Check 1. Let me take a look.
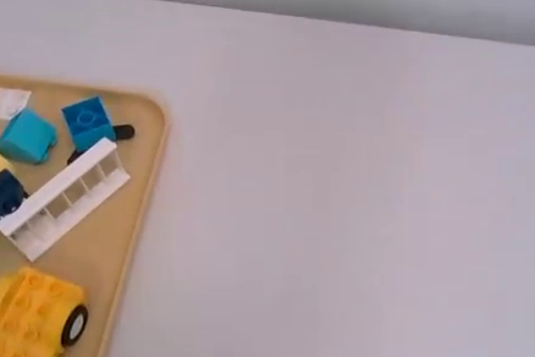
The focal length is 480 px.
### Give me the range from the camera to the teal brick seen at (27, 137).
About 14.4 in.

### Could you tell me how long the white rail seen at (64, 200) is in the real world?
About 3.8 in.

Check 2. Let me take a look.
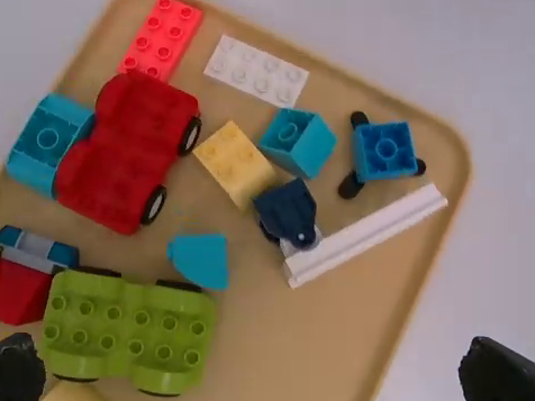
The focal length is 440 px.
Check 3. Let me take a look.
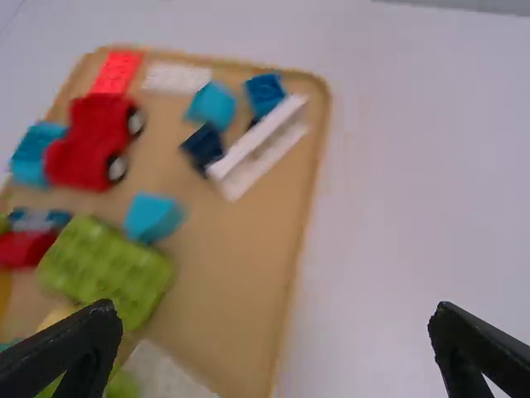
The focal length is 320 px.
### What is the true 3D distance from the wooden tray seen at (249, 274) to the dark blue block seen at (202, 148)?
About 4.2 in.

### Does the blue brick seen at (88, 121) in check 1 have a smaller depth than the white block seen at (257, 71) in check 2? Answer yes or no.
No.

